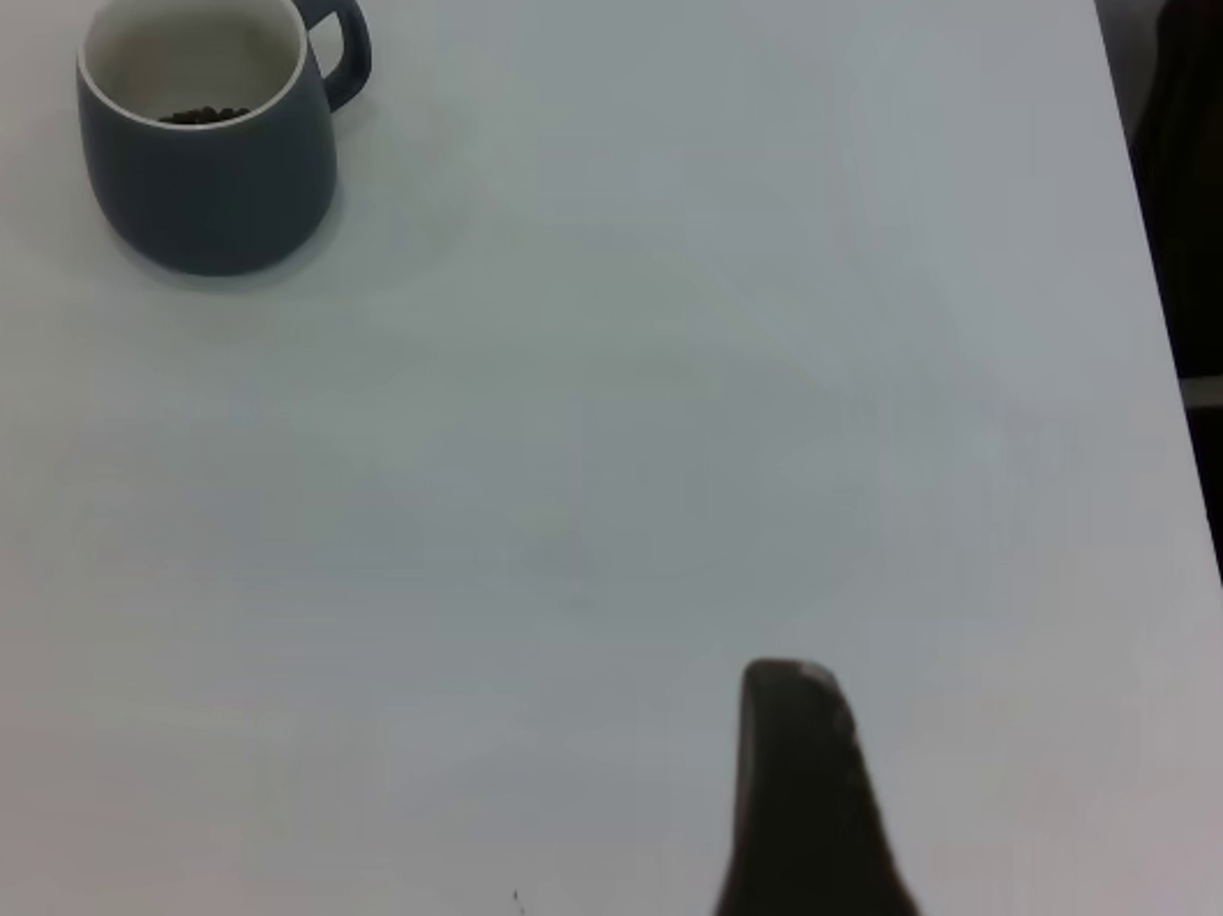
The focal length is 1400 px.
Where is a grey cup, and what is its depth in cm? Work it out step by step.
Pixel: (211, 158)
Endpoints: (80, 113), (333, 134)
Apparent span = sqrt((333 - 80)^2 + (134 - 113)^2) = 254 px
Actual span: about 8.9 cm
Depth = focal length * actual span / apparent span = 1400 * 8.9 / 254 = 49.1 cm
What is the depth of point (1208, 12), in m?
0.593
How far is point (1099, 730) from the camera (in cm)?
46.3
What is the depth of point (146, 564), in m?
0.477
